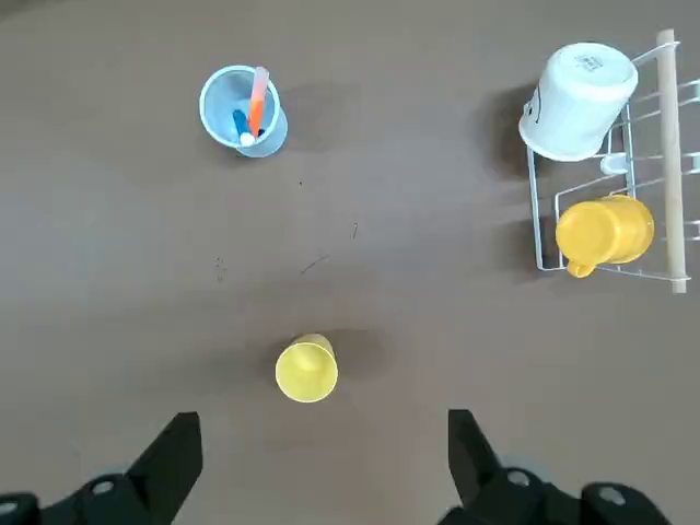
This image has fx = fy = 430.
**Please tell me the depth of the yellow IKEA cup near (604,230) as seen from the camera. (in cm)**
Somewhere near 41.9 cm.

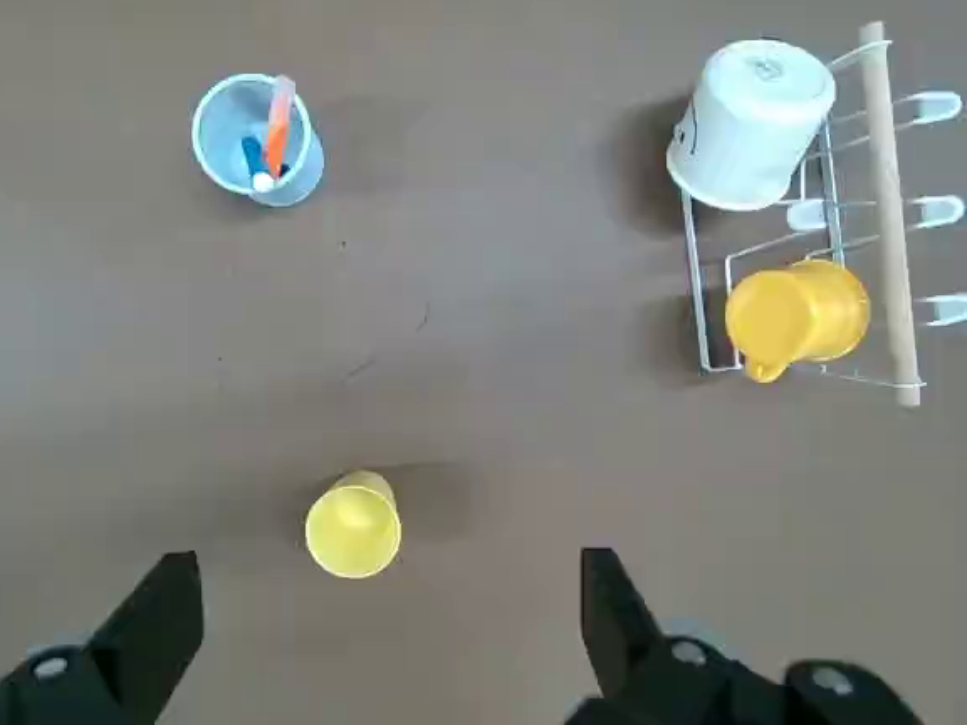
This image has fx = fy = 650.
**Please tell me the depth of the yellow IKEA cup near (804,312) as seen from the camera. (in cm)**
Somewhere near 42.7 cm.

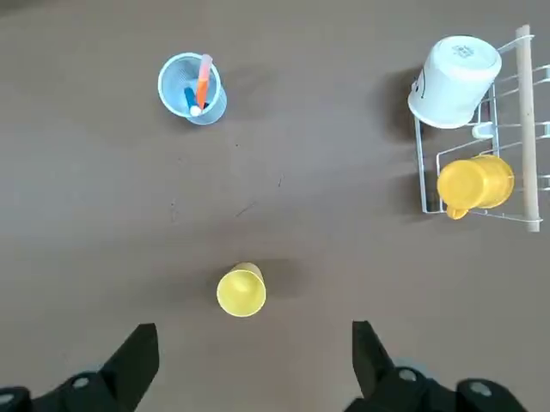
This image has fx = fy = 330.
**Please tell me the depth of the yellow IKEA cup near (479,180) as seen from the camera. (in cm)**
Somewhere near 41.5 cm.

